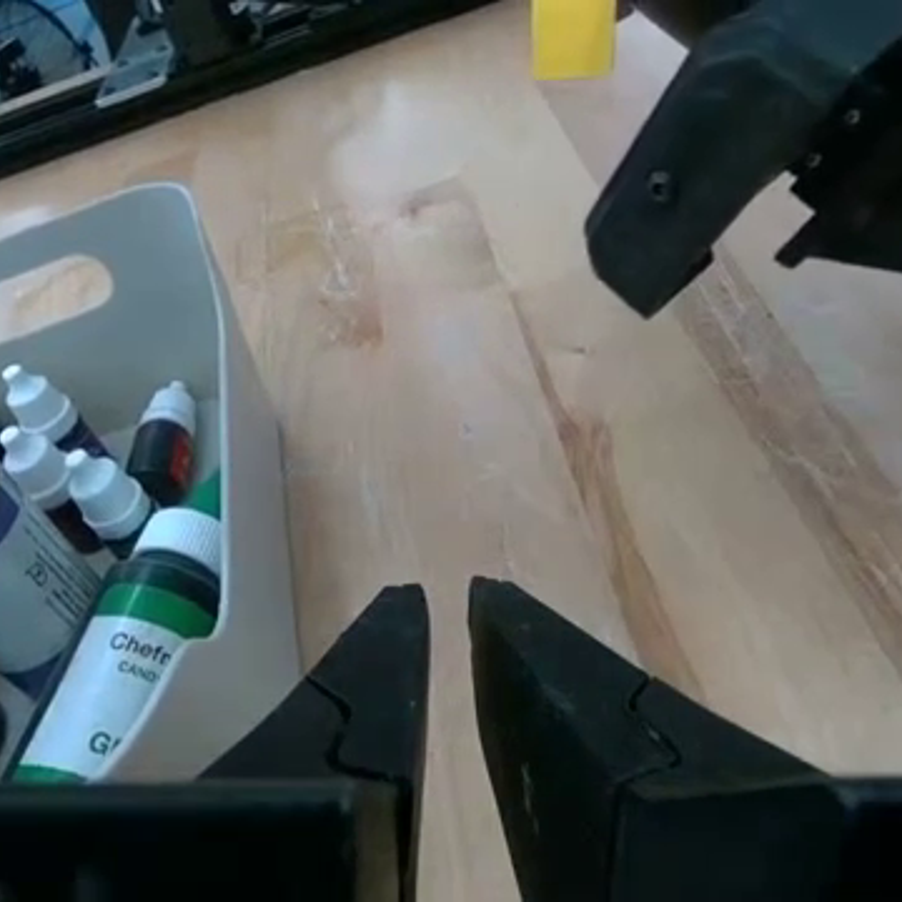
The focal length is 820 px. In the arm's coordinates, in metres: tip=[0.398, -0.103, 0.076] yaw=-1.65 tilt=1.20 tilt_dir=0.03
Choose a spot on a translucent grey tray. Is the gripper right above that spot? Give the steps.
Translucent grey tray: pixel (234, 429)
Spot straight below the gripper: (522, 845)
Offset right in the image ≈ -0.050 m
Offset up in the image ≈ 0.082 m
Image right, in the arm's axes = (cos(yaw), sin(yaw)) = (cos(-1.65), sin(-1.65)) = (-0.079, -0.997)
Image up, in the arm's axes = (-sin(yaw), cos(yaw)) = (0.997, -0.079)
Move = offset right × image right + offset up × image up = -0.050 × (-0.079, -0.997) + 0.082 × (0.997, -0.079) = (0.086, 0.043) m
New position = tip + move = (0.398, -0.103) + (0.086, 0.043) = (0.484, -0.060) m
Length of the move = √(0.086² + 0.043²) = 0.096 m
Lined up (within 0.02 m)? 0.096 ≥ 0.02, so no
